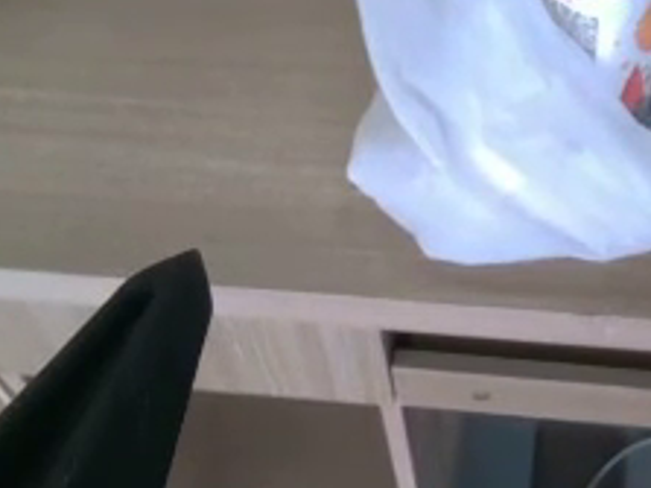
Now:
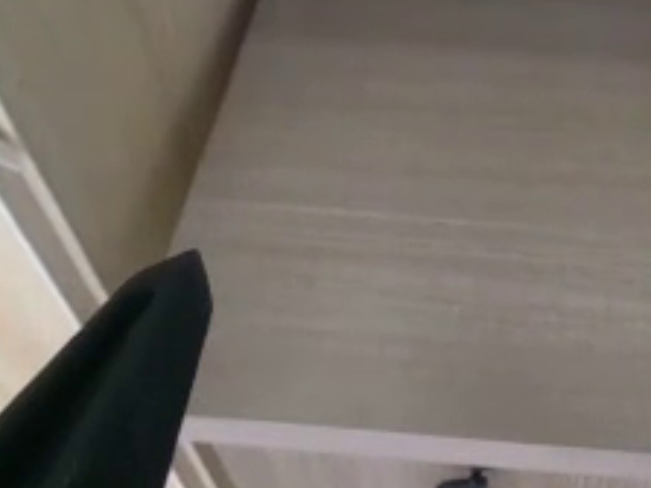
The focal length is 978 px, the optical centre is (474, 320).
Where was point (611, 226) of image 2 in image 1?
[264, 103]
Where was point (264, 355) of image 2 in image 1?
out of view
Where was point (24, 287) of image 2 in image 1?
out of view
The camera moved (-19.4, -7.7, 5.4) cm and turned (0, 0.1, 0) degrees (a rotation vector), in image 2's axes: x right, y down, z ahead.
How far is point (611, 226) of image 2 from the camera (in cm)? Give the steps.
Match in image 1: (264, 103)
Lens distortion: small
Without the rotation = (264, 103) rotated by (0, -0.1, 0) degrees = (262, 103)
Disparity in x = 262 - 611 = -349 px
Pixels from centre = 262 - 474 = -212 px
Depth = (focal length × move right - pixels from centre × move ahead) / disparity = (978 × (-19.4) - (-212) × 5.4) / (-349) = (-18973.2 - (-1144.8)) / (-349) = -17828.4 / (-349) = 51.1 cm
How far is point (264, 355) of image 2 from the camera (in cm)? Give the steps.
Match in image 1: out of view, so can't triangulate
Depth by eye ≈ 46.5 cm
